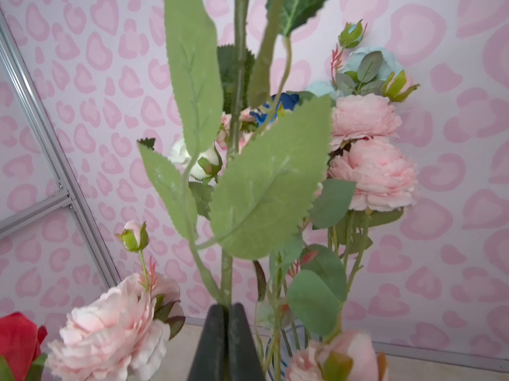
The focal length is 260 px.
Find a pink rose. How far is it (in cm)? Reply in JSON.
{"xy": [374, 164], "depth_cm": 21.6}
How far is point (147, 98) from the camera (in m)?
0.55
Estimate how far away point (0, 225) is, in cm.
55.7
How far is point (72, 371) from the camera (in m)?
0.15
